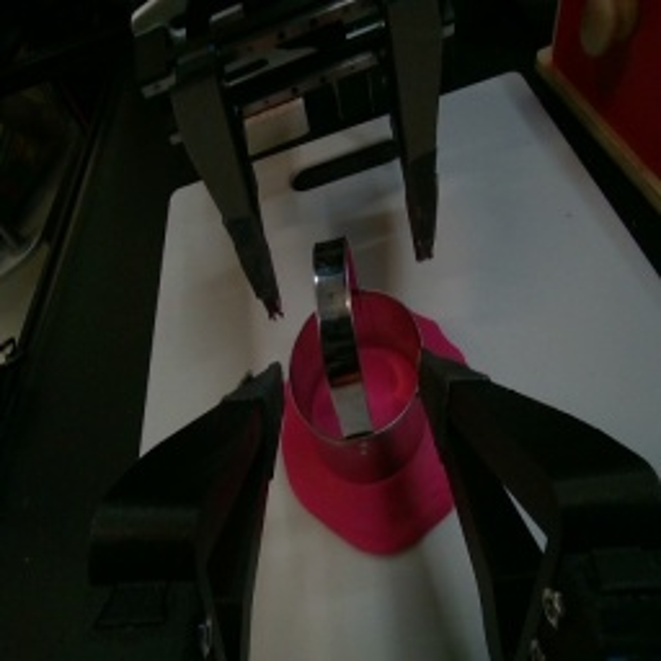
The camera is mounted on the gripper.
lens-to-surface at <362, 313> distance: 20.3 centimetres
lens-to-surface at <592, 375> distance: 18.6 centimetres
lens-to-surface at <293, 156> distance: 32.3 centimetres
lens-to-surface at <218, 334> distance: 25.0 centimetres
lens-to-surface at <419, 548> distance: 16.8 centimetres
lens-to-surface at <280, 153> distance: 32.9 centimetres
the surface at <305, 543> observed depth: 17.9 centimetres
